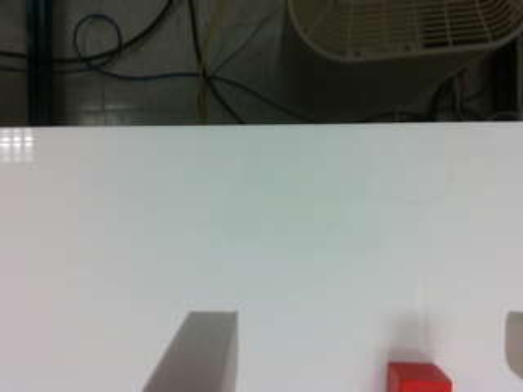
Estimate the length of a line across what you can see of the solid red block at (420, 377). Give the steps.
Actual size ~ 3.2 cm
Opposite edges: (388, 377), (447, 377)
Size in the image = 447 - 388 = 59 px
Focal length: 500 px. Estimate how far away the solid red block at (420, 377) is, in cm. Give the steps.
Distance from the camera = focal length * actual size / size in the image = 500 * 3.2 / 59 = 27.1 cm
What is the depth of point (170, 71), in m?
1.219
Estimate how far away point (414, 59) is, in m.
0.818
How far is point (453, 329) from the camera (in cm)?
30.0
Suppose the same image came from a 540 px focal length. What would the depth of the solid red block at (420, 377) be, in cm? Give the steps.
Distance from the camera = focal length * actual size / size in the image = 540 * 3.2 / 59 = 29.3 cm
